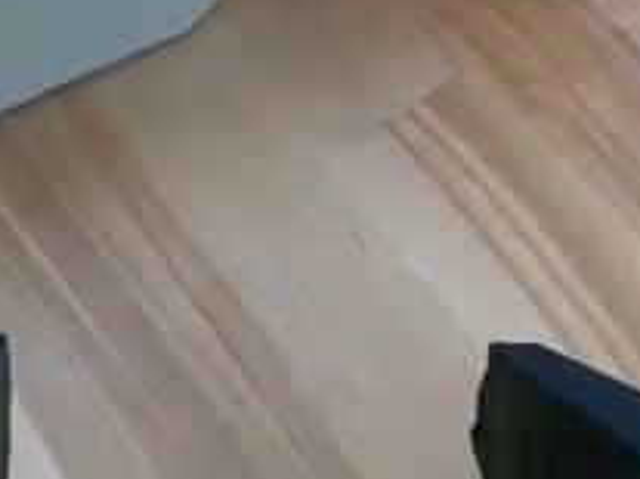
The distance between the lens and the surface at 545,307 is 8.8 inches.
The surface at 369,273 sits 9.0 inches from the camera.
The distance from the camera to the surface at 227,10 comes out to 10.2 inches.
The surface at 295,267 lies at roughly 9.0 inches from the camera.
